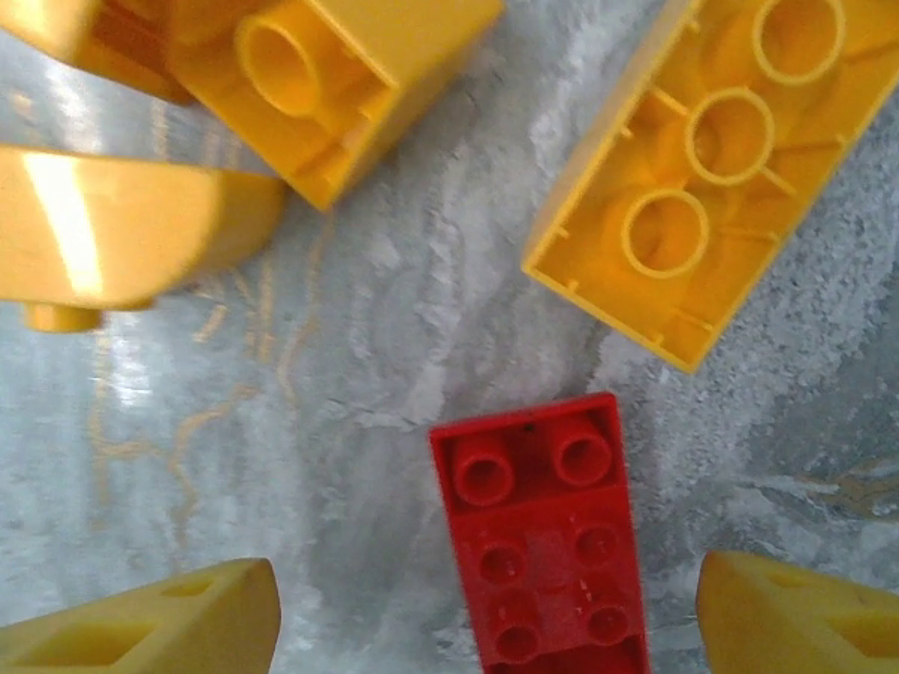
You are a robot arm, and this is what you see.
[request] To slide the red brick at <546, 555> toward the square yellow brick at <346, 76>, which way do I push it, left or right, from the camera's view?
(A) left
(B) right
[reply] (A) left
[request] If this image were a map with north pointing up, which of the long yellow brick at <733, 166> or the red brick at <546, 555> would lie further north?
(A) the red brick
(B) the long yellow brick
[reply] (B) the long yellow brick
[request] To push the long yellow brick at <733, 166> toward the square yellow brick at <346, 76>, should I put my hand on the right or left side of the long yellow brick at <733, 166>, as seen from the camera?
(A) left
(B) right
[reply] (B) right
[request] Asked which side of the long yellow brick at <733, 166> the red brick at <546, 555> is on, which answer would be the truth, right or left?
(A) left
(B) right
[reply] (A) left
